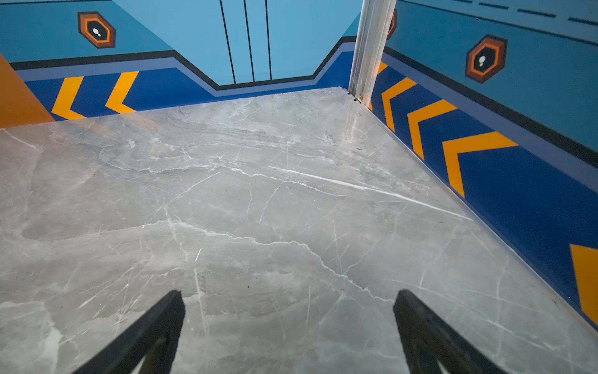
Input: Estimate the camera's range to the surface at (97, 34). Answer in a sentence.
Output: The depth at the surface at (97, 34) is 32.0 centimetres.
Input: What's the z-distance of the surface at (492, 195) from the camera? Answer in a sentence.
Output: The surface at (492, 195) sits 26.4 centimetres from the camera.
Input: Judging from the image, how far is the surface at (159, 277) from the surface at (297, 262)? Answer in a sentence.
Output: The surface at (159, 277) and the surface at (297, 262) sit about 11.9 centimetres from each other.
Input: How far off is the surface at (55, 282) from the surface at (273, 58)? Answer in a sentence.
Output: The 3D distance between the surface at (273, 58) and the surface at (55, 282) comes to 41.3 centimetres.
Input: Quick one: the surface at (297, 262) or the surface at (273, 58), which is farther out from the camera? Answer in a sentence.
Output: Of the surface at (273, 58) and the surface at (297, 262), the more remote from the camera is the surface at (273, 58).
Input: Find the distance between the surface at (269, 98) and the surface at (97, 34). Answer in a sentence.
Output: From the surface at (269, 98) to the surface at (97, 34) it is 27.4 centimetres.
